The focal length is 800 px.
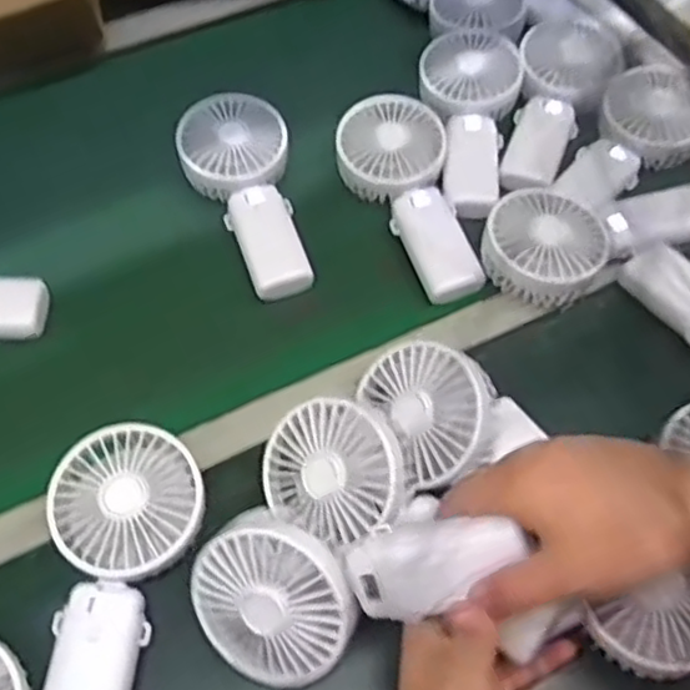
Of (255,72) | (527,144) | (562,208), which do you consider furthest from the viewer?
(255,72)

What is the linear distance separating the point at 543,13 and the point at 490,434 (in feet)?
1.415

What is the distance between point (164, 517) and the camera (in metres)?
0.465

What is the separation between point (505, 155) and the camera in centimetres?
65.6

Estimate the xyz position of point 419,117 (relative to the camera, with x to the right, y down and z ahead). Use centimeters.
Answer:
(6.0, -18.5, 64.5)

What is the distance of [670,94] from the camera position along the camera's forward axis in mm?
663

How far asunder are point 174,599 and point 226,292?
0.253 meters

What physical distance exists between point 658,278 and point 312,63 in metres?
0.424

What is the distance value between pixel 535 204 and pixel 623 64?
19.1cm

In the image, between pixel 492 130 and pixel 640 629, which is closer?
pixel 640 629

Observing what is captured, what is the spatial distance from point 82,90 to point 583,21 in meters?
0.477

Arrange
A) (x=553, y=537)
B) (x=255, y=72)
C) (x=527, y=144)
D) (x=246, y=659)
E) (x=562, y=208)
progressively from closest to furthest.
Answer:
(x=553, y=537) < (x=246, y=659) < (x=562, y=208) < (x=527, y=144) < (x=255, y=72)

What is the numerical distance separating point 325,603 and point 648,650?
0.574 ft

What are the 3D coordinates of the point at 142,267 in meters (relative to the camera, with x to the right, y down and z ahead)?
(-0.159, -0.062, 0.629)

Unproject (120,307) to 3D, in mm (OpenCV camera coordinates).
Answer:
(-173, -29, 615)

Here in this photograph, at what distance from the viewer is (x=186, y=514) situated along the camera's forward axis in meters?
0.466

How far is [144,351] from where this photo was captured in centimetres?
61.8

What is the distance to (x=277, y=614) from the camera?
42.5 cm

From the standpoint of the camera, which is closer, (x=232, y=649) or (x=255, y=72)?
(x=232, y=649)

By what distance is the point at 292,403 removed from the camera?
551 millimetres

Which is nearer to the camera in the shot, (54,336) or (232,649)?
(232,649)

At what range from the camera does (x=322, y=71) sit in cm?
81.3

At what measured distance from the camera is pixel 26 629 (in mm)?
469
